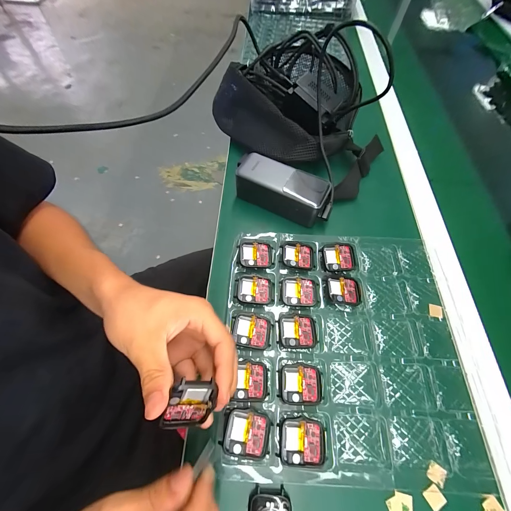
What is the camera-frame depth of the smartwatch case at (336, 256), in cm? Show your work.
Edges: (323, 258), (354, 258)
True size across the view ≈ 4.3 cm
Apparent size = 354 - 323 = 31 px
Focal length ≈ 240 px
Distance = focal length × true size / apparent size = 240 × 4.3 / 31 = 33.3 cm
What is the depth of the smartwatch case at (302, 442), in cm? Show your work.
Edges: (302, 418), (302, 466)
True size across the view ≈ 4.6 cm
Apparent size = 466 - 418 = 48 px
Distance = focal length × true size / apparent size = 240 × 4.6 / 48 = 23.0 cm
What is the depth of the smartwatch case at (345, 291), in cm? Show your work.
Edges: (328, 291), (359, 291)
True size across the view ≈ 3.9 cm
Apparent size = 359 - 328 = 31 px
Distance = focal length × true size / apparent size = 240 × 3.9 / 31 = 30.2 cm
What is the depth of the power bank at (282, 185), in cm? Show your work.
Edges: (236, 169), (324, 207)
True size across the view ≈ 14.2 cm
Apparent size = √((324 - 236)² + (207 - 169)²) = 96 px
Distance = focal length × true size / apparent size = 240 × 14.2 / 96 = 35.5 cm
